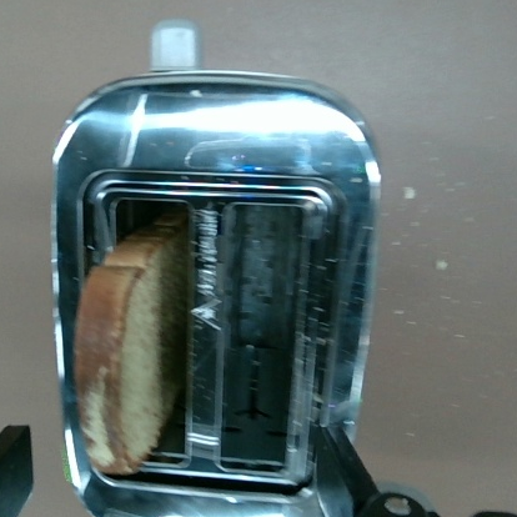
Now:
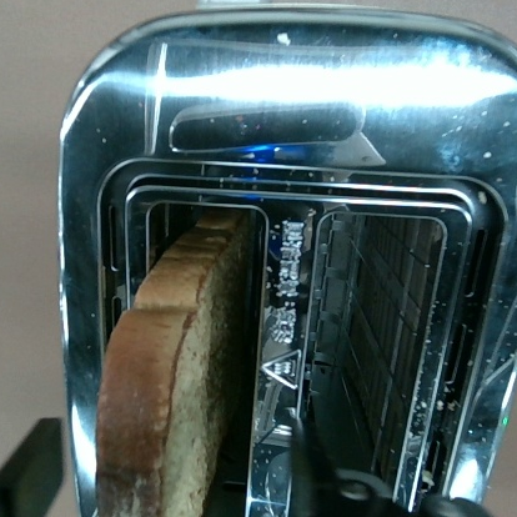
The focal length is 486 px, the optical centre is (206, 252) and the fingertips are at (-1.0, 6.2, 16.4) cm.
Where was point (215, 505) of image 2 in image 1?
[168, 436]
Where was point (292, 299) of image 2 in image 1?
[212, 263]
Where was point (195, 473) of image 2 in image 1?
[150, 396]
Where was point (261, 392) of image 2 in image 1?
[195, 333]
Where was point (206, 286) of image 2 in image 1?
[155, 257]
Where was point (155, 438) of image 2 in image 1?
[112, 339]
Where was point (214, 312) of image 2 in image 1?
[163, 280]
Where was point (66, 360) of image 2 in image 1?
[57, 311]
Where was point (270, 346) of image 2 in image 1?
[198, 297]
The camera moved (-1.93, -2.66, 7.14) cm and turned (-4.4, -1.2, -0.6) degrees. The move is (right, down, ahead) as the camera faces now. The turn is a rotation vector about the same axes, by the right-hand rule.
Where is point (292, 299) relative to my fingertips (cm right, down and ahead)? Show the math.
In image 1: (212, 263)
Lens distortion: small
Corrected for the turn = (212, 263) rotated by (4.4, 1.2, 0.6) degrees = (222, 226)
Parallax in y = 226 - 299 = -73 px
Pixels from centre = 226 - 252 = -26 px
Depth = (focal length * move down - pixels from centre * move ahead) / parallax = (486 * (-2.66) - (-26) * 7.14) / (-73) = (-1292.76 - (-185.64)) / (-73) = -1107.12 / (-73) = 15.2 cm
Right of the camera = (x - centre x) * depth / focal length = (292 - 206) * 15.2 / 486 = 2.7 cm
Down from the camera = (y - centre y) * depth / focal length = (299 - 252) * 15.2 / 486 = 1.5 cm
From the fingertips = (right, down, depth) - fingertips = (2.7, 1.5, 15.2) - (-1.0, 6.2, 16.4) = (3.7, -4.7, -1.2) cm
Between the fingers? no
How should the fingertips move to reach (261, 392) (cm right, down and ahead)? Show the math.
In image 1: (195, 333)
Lens distortion: small
Corrected for the turn = (195, 333) rotated by (4.4, 1.2, 0.6) degrees = (205, 295)
Parallax in y = 295 - 392 = -97 px
Pixels from centre = 295 - 252 = 43 px
Depth = (focal length * move down - pixels from centre * move ahead) / parallax = (486 * (-2.66) - 43 * 7.14) / (-97) = (-1292.76 - 307.02) / (-97) = -1599.78 / (-97) = 16.5 cm
Right of the camera = (x - centre x) * depth / focal length = (261 - 206) * 16.5 / 486 = 1.9 cm
Down from the camera = (y - centre y) * depth / focal length = (392 - 252) * 16.5 / 486 = 4.8 cm
From the fingertips = (right, down, depth) - fingertips = (1.9, 4.8, 16.5) - (-1.0, 6.2, 16.4) = (2.9, -1.4, 0.1) cm
Between the fingers? maybe
